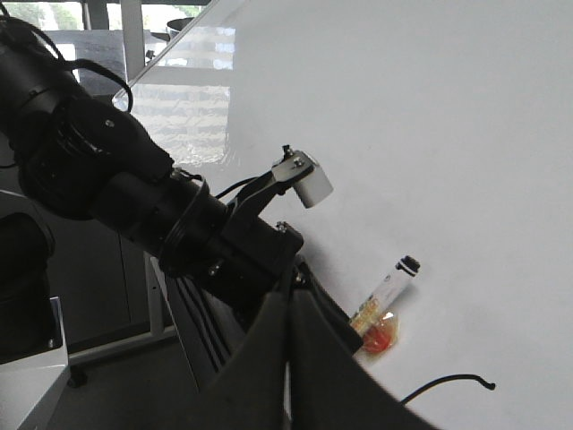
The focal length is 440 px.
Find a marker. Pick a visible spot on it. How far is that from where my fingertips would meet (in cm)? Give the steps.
Where the fingertips would meet: at (292, 324), depth ≈ 11.7 cm
Marker: at (389, 290), depth ≈ 33.7 cm
Ahead = object depth - fingertip depth = 33.7 - 11.7 = 22.0 cm
Right of the fingertips ≈ 7.6 cm
Down from the fingertips ≈ 3.3 cm
Total distance = √(ahead² + right² + down²) = √(22.0² + 7.6² + 3.3²) = 23.5 cm
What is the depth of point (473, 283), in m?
0.326
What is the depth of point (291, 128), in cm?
52.9
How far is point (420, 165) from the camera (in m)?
0.399
